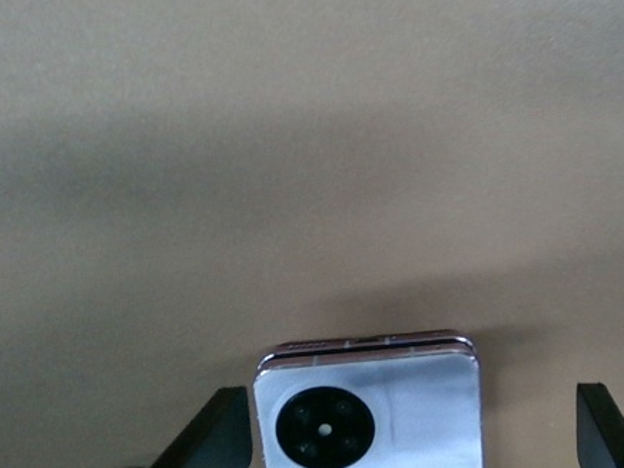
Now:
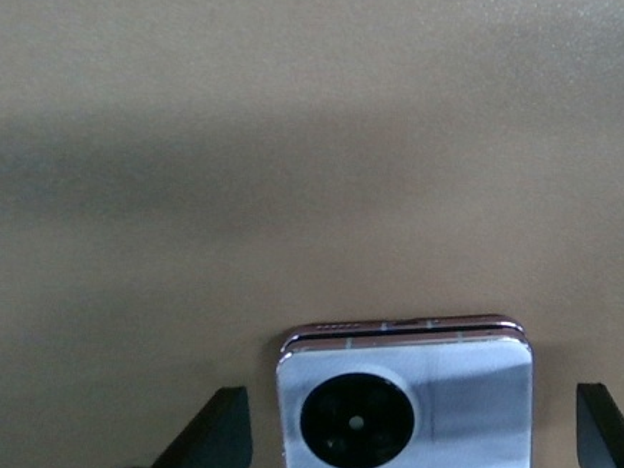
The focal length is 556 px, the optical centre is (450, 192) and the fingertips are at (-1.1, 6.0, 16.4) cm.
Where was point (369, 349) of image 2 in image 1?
[333, 366]
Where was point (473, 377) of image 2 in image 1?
[425, 387]
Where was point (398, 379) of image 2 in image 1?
[359, 391]
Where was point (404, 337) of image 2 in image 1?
[363, 353]
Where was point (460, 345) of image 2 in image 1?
[412, 360]
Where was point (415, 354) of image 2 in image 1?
[373, 369]
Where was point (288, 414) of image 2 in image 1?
[265, 423]
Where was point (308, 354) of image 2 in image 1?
[280, 371]
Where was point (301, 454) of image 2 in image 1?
[278, 458]
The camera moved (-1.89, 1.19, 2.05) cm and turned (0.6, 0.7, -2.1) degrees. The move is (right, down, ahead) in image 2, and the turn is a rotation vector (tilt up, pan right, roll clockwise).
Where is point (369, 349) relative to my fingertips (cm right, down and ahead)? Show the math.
In image 1: (333, 366)
Lens distortion: small
With the camera's turn undone = (333, 366) rotated by (-0.6, -0.7, 2.1) degrees = (319, 368)
Parallax in x = 319 - 369 = -50 px
Pixels from centre = 319 - 450 = -131 px
Depth = (focal length * move right - pixels from centre * move ahead) / parallax = (556 * (-1.89) - (-131) * 2.05) / (-50) = (-1050.84 - (-268.55)) / (-50) = -782.29 / (-50) = 15.6 cm
Right of the camera = (x - centre x) * depth / focal length = (369 - 450) * 15.6 / 556 = -2.3 cm
Down from the camera = (y - centre y) * depth / focal length = (349 - 192) * 15.6 / 556 = 4.4 cm
From the fingertips = (right, down, depth) - fingertips = (-2.3, 4.4, 15.6) - (-1.1, 6.0, 16.4) = (-1.2, -1.6, -0.8) cm
Between the fingers? maybe
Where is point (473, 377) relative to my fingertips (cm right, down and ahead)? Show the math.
In image 1: (425, 387)
Lens distortion: small
With the camera's turn undone = (425, 387) rotated by (-0.6, -0.7, 2.1) degrees = (411, 393)
Parallax in x = 411 - 473 = -62 px
Pixels from centre = 411 - 450 = -39 px
Depth = (focal length * move right - pixels from centre * move ahead) / parallax = (556 * (-1.89) - (-39) * 2.05) / (-62) = (-1050.84 - (-79.95)) / (-62) = -970.89 / (-62) = 15.7 cm
Right of the camera = (x - centre x) * depth / focal length = (473 - 450) * 15.7 / 556 = 0.6 cm
Down from the camera = (y - centre y) * depth / focal length = (377 - 192) * 15.7 / 556 = 5.2 cm
From the fingertips = (right, down, depth) - fingertips = (0.6, 5.2, 15.7) - (-1.1, 6.0, 16.4) = (1.7, -0.8, -0.7) cm
Between the fingers? yes
